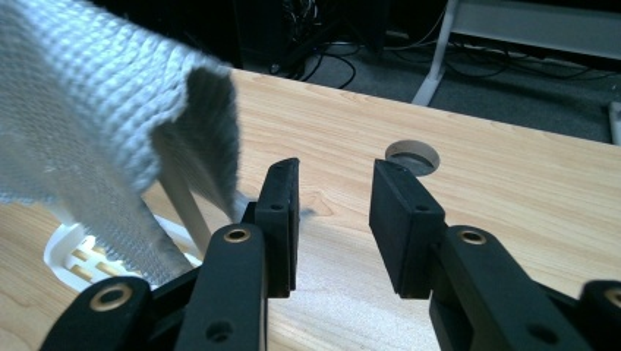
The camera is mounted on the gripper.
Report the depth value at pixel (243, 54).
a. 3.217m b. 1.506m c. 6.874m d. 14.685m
b
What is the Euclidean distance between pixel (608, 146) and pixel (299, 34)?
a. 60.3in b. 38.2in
a
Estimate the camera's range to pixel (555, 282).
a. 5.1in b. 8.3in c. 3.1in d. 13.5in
b
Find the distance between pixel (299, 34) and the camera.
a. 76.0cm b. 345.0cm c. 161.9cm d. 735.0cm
c
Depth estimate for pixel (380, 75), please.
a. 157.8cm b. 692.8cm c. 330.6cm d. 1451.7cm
a
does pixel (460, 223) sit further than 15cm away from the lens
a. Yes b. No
a
